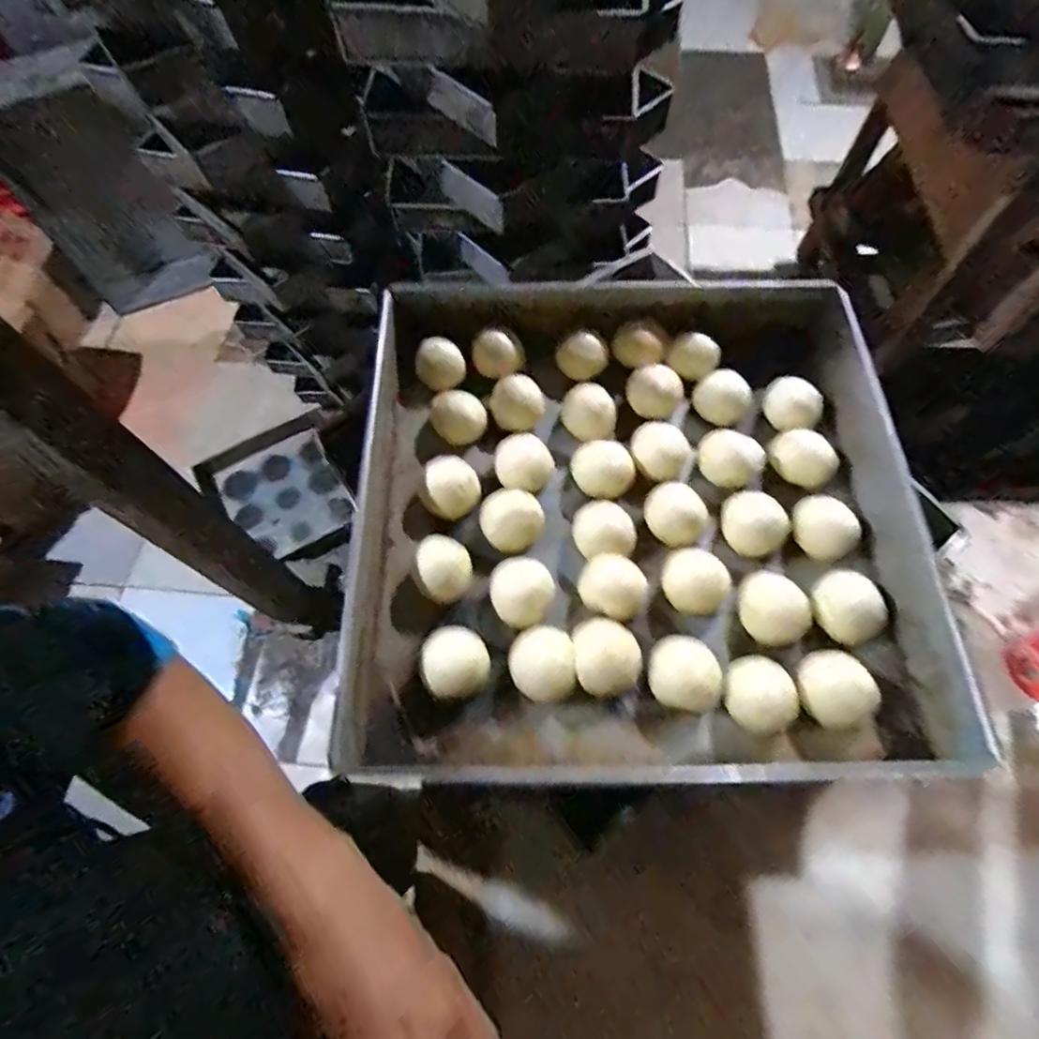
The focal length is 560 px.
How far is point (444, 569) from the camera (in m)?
0.41
